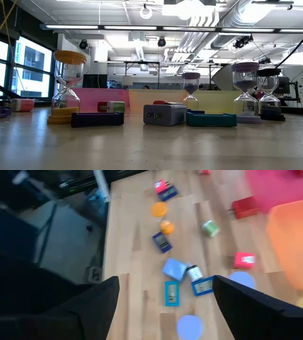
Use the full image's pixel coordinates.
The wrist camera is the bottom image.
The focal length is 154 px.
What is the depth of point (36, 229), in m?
2.098
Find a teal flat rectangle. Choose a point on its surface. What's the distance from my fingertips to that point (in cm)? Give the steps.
Where the fingertips would meet: pixel (169, 280), depth ≈ 10.9 cm
Teal flat rectangle: pixel (171, 293), depth ≈ 39.2 cm
Ahead = object depth − fingertip depth = 39.2 − 10.9 = 28.3 cm
Right of the fingertips ≈ 3.5 cm
Down from the fingertips ≈ 8.2 cm
Total distance = √(ahead² + right² + down²) = √(28.3² + 3.5² + 8.2²) = 29.7 cm
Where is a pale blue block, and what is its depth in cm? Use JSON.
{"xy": [174, 269], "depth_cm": 39.9}
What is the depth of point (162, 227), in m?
0.460
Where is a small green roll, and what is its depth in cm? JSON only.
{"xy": [210, 228], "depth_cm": 41.0}
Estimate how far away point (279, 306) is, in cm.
6.3
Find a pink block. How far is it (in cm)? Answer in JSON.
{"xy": [244, 259], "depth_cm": 34.9}
